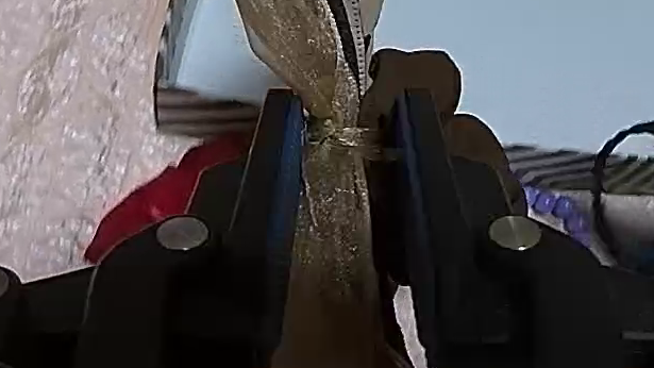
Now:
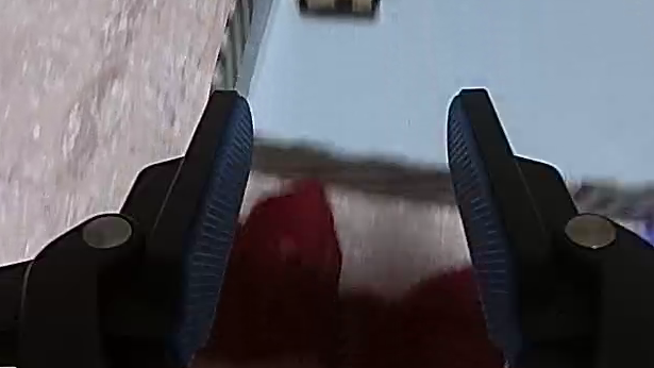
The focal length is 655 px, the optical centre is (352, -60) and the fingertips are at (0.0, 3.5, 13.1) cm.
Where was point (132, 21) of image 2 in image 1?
[79, 2]
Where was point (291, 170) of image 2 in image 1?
[221, 122]
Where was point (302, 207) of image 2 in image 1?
[228, 155]
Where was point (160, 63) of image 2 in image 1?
[103, 38]
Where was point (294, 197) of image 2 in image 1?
[218, 145]
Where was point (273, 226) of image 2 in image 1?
[203, 171]
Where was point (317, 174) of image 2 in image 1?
[245, 126]
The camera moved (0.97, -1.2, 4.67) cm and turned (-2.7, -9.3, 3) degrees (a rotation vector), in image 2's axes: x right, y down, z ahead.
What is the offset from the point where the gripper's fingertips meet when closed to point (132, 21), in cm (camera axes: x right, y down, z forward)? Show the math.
Same point in image 1: (79, 2)
Lens distortion: too large to triangulate
Depth ≈ 23.6 cm
Right of the camera ≈ -8.3 cm
Down from the camera ≈ 3.1 cm
Offset = (right, down, depth) − fingertips = (-8.3, 3.1, 23.6) − (0.0, 3.5, 13.1) = (-8.3, -0.4, 10.5) cm
Is that point where the fingertips would close? no
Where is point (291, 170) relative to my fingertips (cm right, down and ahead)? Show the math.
Same point in image 1: (221, 122)
Lens distortion: small
Without the rotation = (221, 122) rotated by (2.7, 9.3, -3) degrees = (338, 90)
Shift in y = 90 − 170 = -80 px
Pixels from centre = 90 − (-60) = 150 px
Depth = (focal length × move down − pixels from centre × move ahead) ÷ shift = (655 × (-1.2) − 150 × 4.67) ÷ (-80) = (-786 − 700.5) ÷ (-80) = -1486.5 ÷ (-80) = 18.6 cm
Right of the camera ≈ -1.8 cm
Down from the camera ≈ 6.9 cm
Offset = (right, down, depth) − fingertips = (-1.8, 6.9, 18.6) − (0.0, 3.5, 13.1) = (-1.8, 3.4, 5.5) cm
Is that point where the fingertips would close? no
